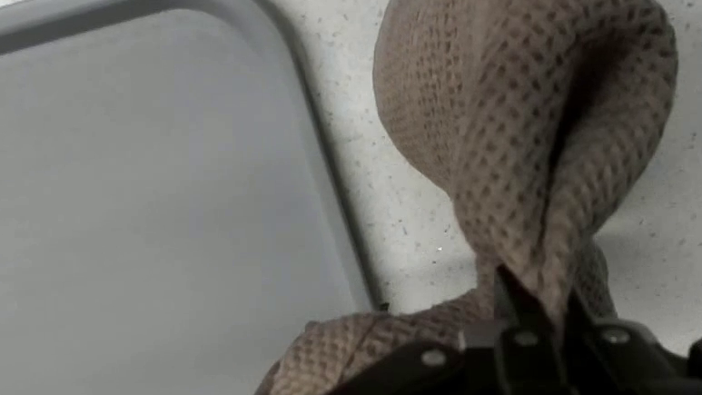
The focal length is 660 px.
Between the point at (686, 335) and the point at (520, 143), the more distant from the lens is the point at (686, 335).
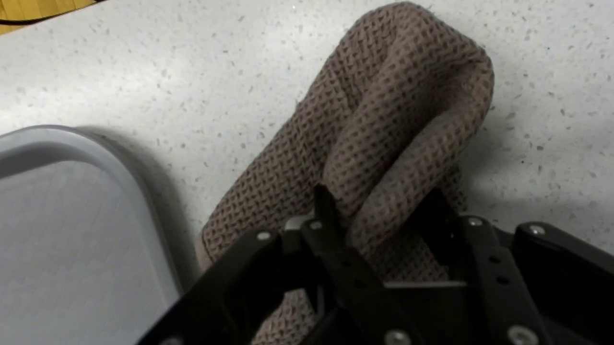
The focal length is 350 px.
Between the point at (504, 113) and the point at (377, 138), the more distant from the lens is the point at (504, 113).
